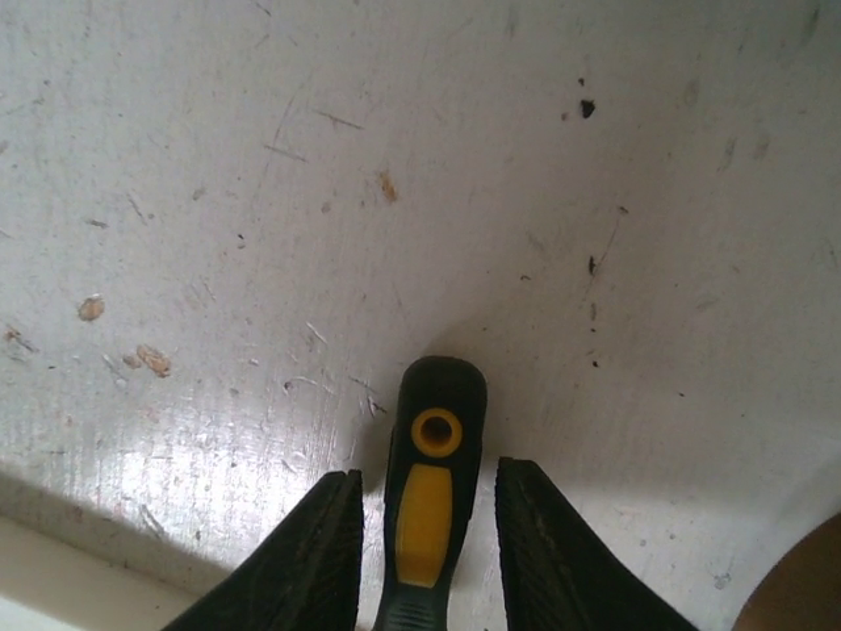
the yellow-black handle at <436, 437> vertical offset from gripper line, tool frame (m; positive means up) ... 0.015
